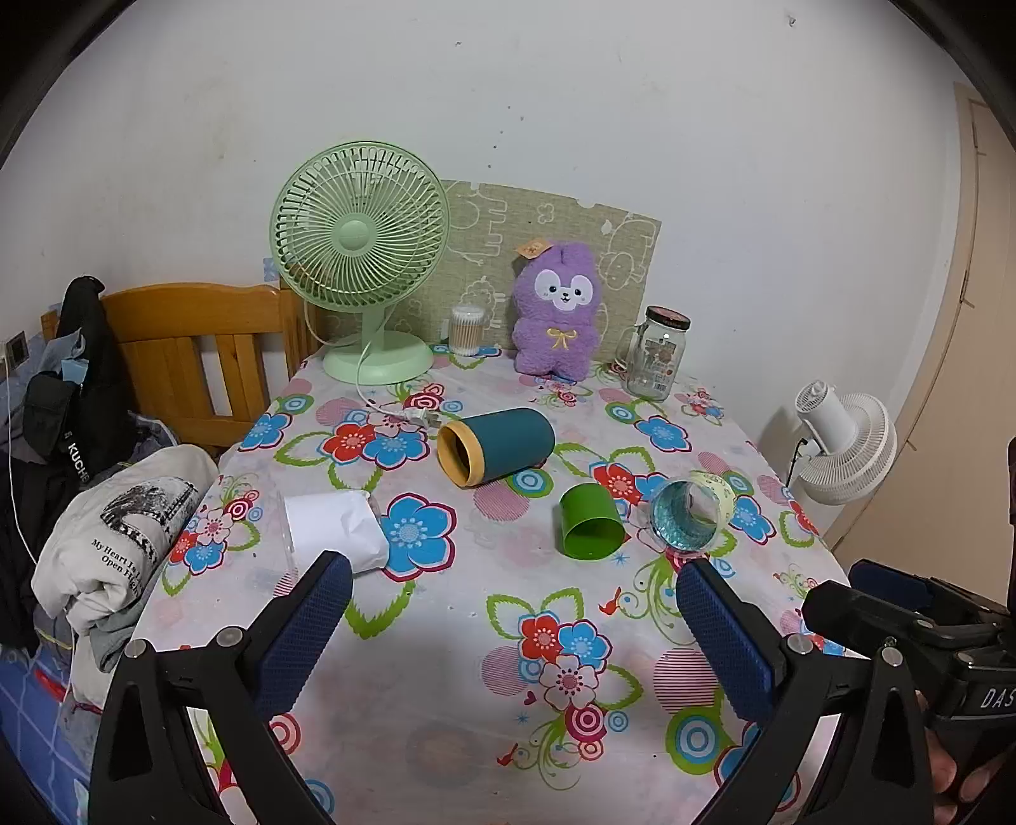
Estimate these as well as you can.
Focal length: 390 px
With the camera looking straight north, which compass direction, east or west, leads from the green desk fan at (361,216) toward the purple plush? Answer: east
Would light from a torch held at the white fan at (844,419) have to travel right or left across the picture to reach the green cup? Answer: left
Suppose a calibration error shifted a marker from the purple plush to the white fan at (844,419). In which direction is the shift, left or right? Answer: right
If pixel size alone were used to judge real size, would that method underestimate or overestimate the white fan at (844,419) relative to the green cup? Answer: underestimate
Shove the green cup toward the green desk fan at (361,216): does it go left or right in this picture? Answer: left
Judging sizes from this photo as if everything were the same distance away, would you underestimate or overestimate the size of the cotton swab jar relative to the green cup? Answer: underestimate
